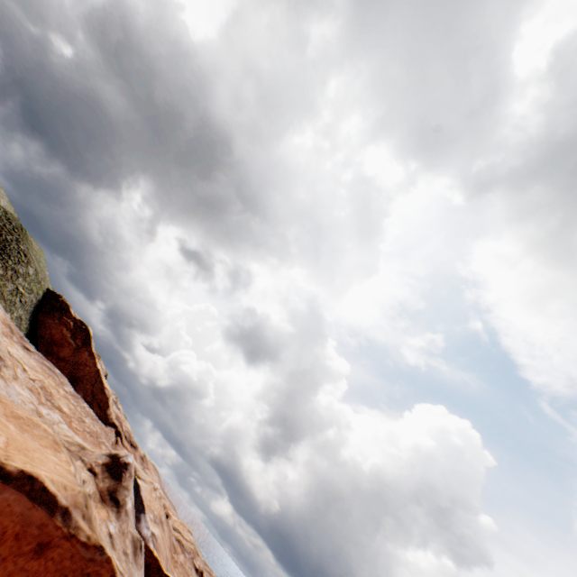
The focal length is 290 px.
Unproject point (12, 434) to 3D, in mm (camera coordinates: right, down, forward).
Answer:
(-9788, 5157, 10219)

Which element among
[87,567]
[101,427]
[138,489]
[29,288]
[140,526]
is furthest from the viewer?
[29,288]

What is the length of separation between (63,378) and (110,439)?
950 centimetres

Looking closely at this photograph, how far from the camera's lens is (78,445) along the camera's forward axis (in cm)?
2341

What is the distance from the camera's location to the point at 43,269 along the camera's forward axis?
5188 centimetres

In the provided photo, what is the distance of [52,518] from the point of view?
855 cm

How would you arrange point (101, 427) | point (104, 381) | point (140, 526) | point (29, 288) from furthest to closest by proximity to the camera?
point (104, 381)
point (29, 288)
point (101, 427)
point (140, 526)

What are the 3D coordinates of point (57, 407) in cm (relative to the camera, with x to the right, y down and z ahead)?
(-2218, 1146, 2767)

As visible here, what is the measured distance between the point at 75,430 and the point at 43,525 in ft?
79.1

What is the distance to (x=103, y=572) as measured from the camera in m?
9.41

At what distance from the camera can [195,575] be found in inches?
1356

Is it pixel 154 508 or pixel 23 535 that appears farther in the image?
pixel 154 508

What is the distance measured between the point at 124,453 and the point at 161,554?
12222 millimetres

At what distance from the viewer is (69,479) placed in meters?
10.4

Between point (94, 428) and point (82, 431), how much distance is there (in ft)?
9.01

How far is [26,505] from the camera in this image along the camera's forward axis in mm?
8039

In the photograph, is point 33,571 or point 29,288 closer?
point 33,571

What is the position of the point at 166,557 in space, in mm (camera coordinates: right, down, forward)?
(-12617, 27795, 29797)

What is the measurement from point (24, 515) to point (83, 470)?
16449mm

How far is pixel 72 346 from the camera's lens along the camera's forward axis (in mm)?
47125

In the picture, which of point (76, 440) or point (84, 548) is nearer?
point (84, 548)

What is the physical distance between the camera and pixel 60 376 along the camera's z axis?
33938 millimetres

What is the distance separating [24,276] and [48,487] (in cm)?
4803
